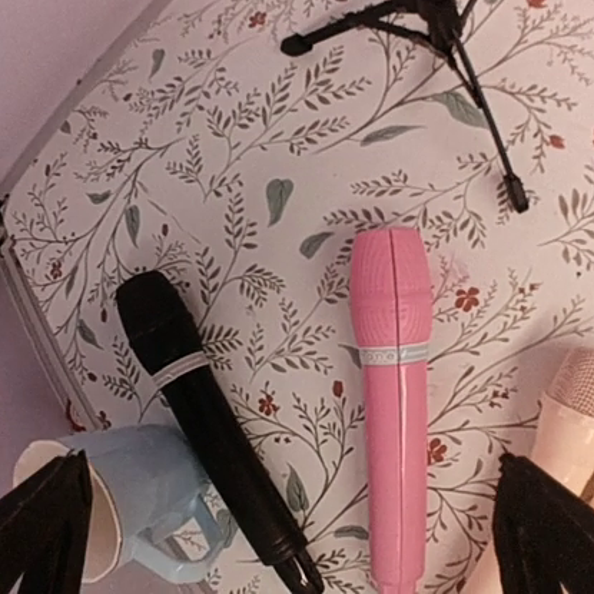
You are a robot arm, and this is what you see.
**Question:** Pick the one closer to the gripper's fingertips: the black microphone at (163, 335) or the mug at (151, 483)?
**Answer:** The mug

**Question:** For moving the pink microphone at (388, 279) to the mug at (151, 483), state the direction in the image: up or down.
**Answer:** Down

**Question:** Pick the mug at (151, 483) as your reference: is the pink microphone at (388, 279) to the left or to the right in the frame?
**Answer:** Right

